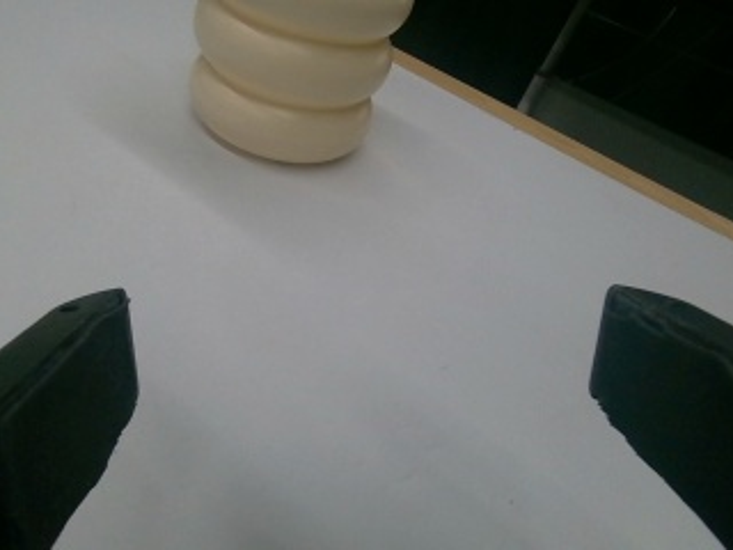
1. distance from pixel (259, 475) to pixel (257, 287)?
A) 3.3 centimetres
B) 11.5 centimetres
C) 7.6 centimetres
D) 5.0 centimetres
C
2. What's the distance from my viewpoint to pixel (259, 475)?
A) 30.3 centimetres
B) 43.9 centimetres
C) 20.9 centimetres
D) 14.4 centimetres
D
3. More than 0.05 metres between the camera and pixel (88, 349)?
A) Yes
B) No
A
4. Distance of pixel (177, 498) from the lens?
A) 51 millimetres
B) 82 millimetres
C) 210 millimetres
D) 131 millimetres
D
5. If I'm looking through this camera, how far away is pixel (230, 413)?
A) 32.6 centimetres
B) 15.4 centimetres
B
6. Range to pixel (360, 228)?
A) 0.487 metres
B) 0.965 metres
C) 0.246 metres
C
